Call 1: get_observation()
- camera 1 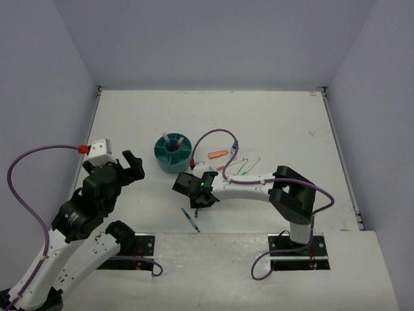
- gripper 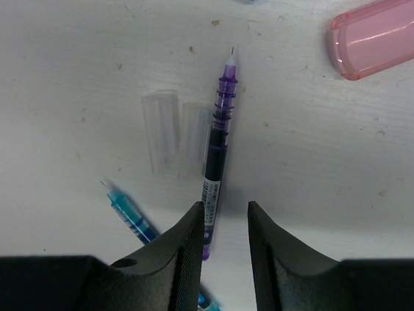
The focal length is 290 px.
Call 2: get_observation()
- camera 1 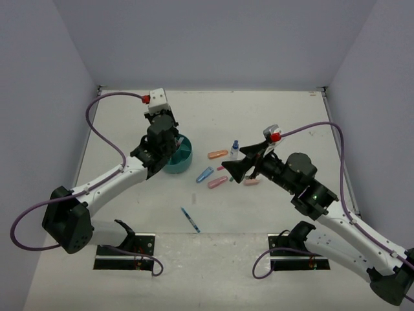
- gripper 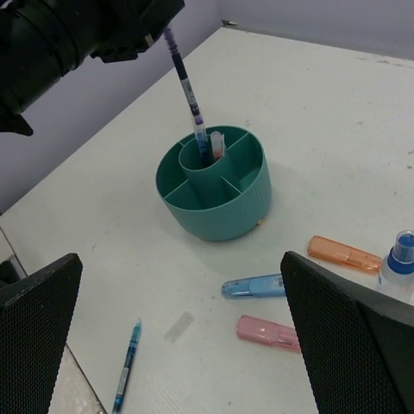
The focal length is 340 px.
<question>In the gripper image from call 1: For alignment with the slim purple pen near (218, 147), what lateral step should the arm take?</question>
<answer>Left: 0.4cm</answer>
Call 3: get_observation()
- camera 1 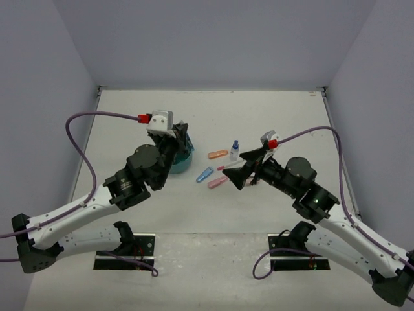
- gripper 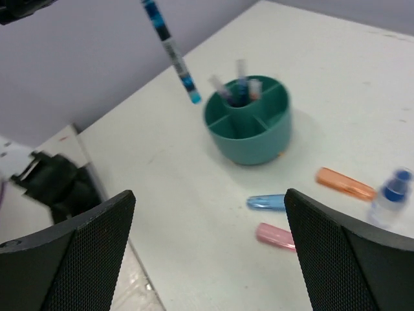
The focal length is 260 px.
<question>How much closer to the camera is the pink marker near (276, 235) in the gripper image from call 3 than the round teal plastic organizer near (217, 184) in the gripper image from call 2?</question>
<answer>5.8cm</answer>
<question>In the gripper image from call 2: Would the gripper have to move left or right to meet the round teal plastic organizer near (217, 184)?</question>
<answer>Right</answer>
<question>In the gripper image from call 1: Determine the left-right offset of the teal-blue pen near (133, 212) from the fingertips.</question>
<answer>Left: 5.5cm</answer>
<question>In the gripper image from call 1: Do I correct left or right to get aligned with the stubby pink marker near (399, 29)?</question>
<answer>Right</answer>
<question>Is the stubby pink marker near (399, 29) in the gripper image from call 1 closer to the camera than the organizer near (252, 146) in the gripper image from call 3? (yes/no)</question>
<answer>Yes</answer>
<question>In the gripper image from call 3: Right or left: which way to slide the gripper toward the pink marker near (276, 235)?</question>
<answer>Right</answer>
